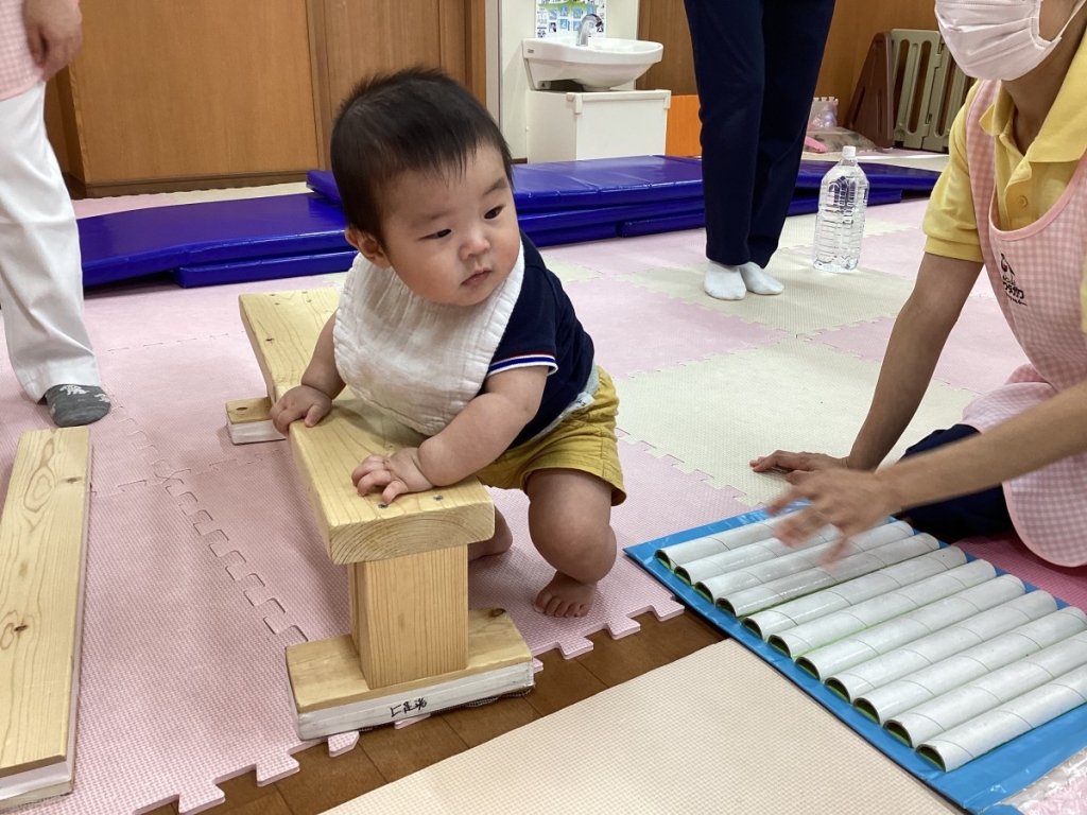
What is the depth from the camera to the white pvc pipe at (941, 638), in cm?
101.9
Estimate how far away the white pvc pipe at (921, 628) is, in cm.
104.4
